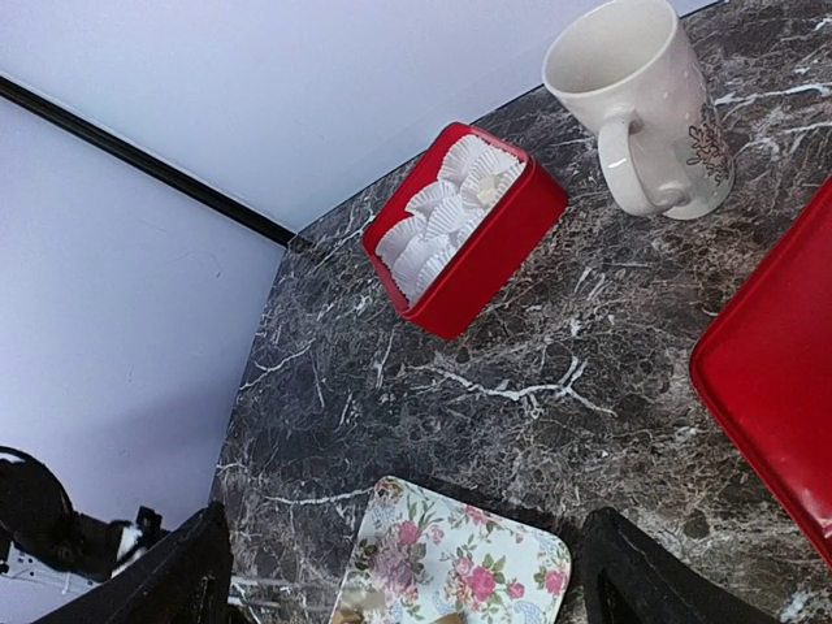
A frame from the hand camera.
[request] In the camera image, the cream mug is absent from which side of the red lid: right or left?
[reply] right
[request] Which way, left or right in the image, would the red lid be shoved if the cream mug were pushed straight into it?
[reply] right
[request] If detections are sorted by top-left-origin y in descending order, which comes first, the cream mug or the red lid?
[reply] the red lid
